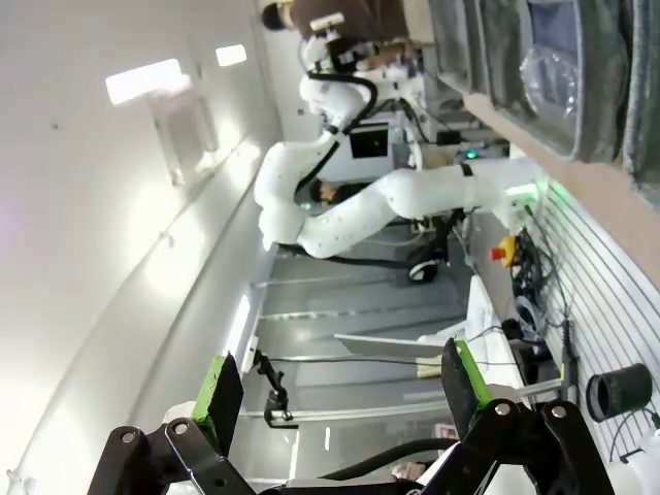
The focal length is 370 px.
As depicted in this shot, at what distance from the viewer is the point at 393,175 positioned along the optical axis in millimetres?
900

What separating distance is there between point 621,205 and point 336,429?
3259 millimetres

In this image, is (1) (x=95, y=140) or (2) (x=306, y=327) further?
(2) (x=306, y=327)

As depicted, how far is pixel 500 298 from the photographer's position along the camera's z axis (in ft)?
11.200

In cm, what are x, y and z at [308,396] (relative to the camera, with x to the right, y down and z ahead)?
(-18.5, 142.1, 368.5)

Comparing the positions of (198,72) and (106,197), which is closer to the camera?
(106,197)

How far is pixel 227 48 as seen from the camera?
12.468 feet

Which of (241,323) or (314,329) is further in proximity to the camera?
(314,329)

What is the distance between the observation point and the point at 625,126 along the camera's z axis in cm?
29.6

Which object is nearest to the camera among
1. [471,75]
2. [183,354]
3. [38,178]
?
[471,75]

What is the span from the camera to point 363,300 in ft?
14.248

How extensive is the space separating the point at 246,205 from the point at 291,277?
1.102 meters

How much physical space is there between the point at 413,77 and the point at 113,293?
225.0cm

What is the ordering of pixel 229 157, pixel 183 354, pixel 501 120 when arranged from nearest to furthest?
1. pixel 501 120
2. pixel 183 354
3. pixel 229 157

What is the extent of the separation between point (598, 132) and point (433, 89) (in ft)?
6.701

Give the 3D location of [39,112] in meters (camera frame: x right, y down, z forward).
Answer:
(-1.493, -0.752, 1.447)

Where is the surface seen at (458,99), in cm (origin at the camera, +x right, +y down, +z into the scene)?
(84.1, -101.1, 217.4)

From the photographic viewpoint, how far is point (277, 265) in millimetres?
4835

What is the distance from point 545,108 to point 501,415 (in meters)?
0.531

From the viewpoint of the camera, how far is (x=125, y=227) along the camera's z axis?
7.055 feet

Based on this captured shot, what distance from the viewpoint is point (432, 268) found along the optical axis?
4389 millimetres

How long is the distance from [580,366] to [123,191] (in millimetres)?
2462

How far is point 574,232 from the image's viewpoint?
27.00 inches
